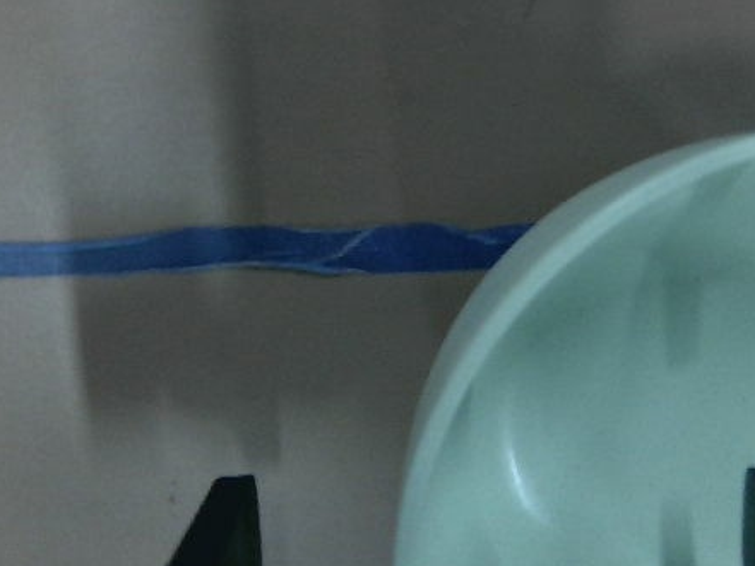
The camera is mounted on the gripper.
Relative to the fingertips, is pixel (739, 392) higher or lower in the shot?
Higher

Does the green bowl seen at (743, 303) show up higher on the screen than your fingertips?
Yes

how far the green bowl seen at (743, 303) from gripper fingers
Approx. 6.6 cm

